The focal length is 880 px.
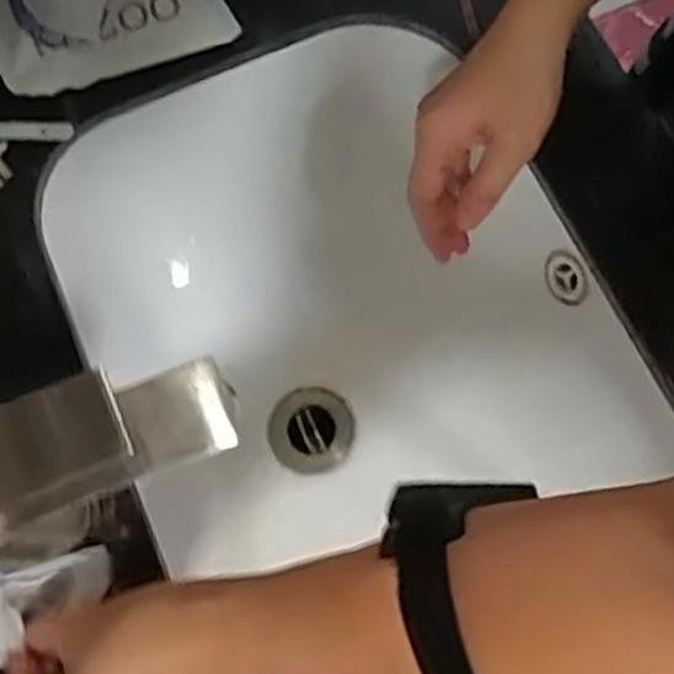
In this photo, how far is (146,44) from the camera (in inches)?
20.91

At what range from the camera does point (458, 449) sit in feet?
2.166

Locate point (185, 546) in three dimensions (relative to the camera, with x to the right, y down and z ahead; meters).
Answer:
(-0.105, 0.143, 0.638)

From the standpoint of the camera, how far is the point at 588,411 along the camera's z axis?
2.112 feet

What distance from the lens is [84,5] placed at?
512 millimetres

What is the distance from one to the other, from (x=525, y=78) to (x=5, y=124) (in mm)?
323

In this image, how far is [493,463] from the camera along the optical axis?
2.147 ft

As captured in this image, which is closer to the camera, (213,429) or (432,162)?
(213,429)

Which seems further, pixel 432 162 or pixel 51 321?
pixel 51 321

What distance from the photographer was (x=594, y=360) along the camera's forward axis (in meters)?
0.645

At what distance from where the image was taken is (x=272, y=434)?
0.658 meters

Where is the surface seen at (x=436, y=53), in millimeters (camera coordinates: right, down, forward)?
(68, -194, 585)

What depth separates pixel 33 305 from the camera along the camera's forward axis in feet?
1.997

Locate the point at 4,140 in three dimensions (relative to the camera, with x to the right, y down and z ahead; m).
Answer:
(-0.202, -0.119, 0.525)

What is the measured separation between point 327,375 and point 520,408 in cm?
14.3

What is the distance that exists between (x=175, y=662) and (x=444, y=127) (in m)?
0.289

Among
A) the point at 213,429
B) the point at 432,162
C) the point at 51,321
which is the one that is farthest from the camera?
the point at 51,321

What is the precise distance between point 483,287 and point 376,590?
1.094 ft

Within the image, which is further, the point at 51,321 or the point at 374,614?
the point at 51,321

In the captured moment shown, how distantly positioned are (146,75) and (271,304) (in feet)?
0.619

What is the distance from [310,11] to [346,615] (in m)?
0.375

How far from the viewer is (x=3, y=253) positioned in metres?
0.583

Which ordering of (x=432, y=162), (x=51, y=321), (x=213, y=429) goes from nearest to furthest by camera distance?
(x=213, y=429) < (x=432, y=162) < (x=51, y=321)
